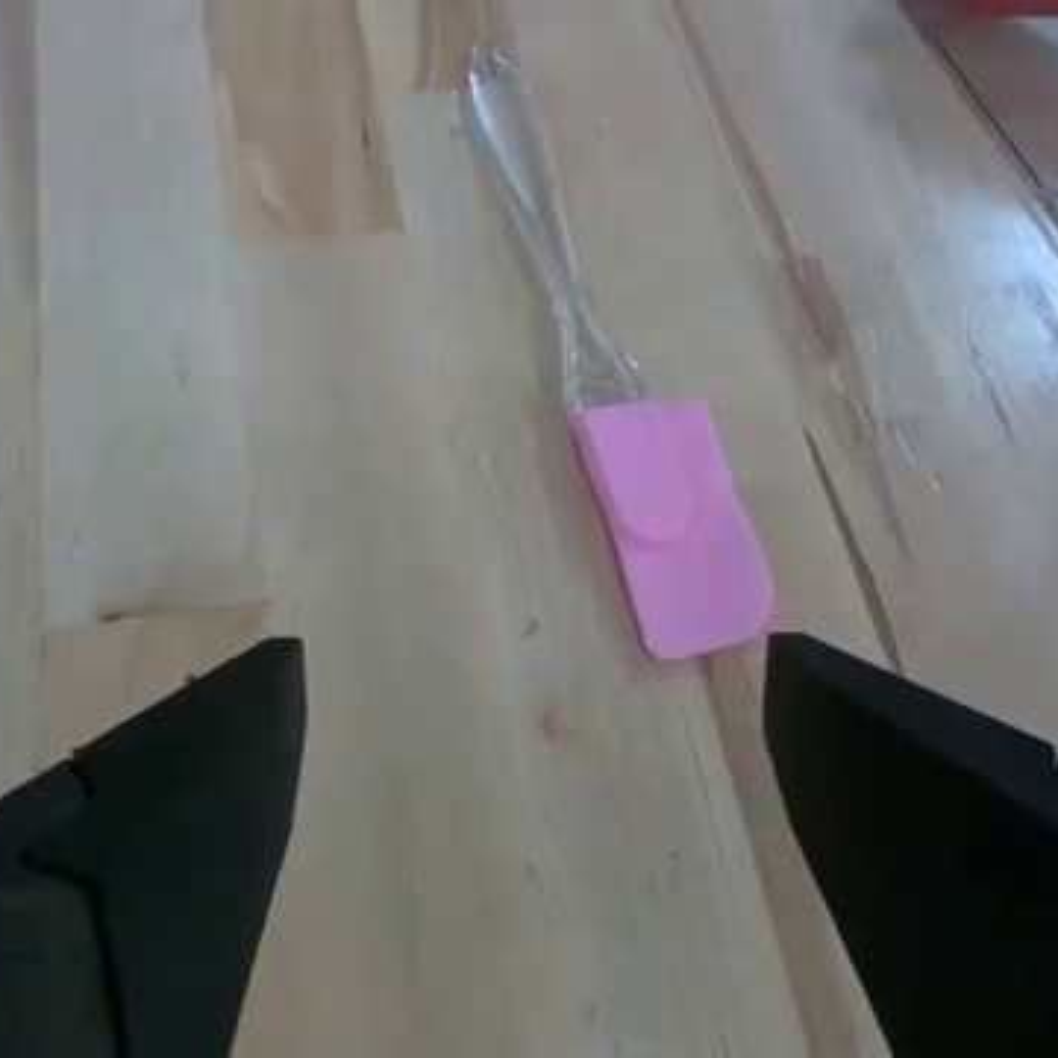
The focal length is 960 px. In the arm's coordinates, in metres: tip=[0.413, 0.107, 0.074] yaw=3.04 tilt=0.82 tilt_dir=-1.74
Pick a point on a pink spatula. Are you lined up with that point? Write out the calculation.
Pink spatula: pixel (668, 530)
Spot straight below the gripper: (489, 814)
Offset right in the image ~ 0.040 m
Offset up in the image ~ 0.061 m
Image right, in the arm's axes = (cos(yaw), sin(yaw)) = (cos(3.04), sin(3.04)) = (-0.995, 0.101)
Image up, in the arm's axes = (-sin(yaw), cos(yaw)) = (-0.101, -0.995)
Move = offset right * image right + offset up * image up = 0.040 * (-0.995, 0.101) + 0.061 * (-0.101, -0.995) = (-0.046, -0.057) m
Goal = tip + move = (0.413, 0.107) + (-0.046, -0.057) = (0.367, 0.050) m
Length of the move = sqrt((-0.046)**2 + (-0.057)**2) = 0.073 m
Lined up (within 0.02 m)? 0.073 >= 0.02, so no
